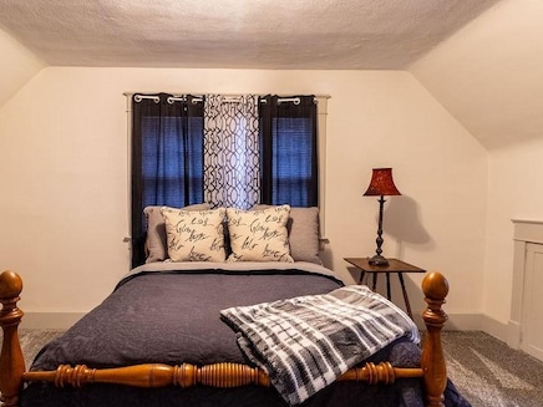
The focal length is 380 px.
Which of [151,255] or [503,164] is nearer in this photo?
[151,255]

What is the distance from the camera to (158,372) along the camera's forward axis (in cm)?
100

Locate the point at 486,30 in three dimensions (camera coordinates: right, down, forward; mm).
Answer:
(1233, -1003, 2500)

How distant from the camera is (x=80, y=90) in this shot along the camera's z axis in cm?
299

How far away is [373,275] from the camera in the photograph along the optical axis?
3.22m

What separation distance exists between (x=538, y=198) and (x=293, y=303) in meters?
2.32

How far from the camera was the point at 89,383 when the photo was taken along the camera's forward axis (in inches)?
39.1

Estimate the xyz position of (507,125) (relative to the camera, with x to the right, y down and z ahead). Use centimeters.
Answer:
(165, -55, 302)

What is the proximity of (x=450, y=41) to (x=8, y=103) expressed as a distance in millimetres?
3279

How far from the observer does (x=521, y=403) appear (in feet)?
6.95

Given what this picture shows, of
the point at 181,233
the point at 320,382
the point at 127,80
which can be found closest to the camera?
the point at 320,382

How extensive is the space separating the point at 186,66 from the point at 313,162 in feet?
4.20

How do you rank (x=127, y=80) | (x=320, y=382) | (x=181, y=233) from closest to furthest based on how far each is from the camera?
(x=320, y=382), (x=181, y=233), (x=127, y=80)

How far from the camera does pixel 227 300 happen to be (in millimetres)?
1588

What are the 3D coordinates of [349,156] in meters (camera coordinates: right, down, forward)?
(0.62, -0.38, 3.32)

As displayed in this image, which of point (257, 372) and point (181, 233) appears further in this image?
point (181, 233)

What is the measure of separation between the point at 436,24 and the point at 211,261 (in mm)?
2009

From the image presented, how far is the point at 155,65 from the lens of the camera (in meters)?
3.03

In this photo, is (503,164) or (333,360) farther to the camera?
(503,164)

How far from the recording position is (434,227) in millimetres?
3388

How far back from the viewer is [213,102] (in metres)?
3.11

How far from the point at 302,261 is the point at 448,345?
1.31 m

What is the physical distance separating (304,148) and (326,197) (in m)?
0.44
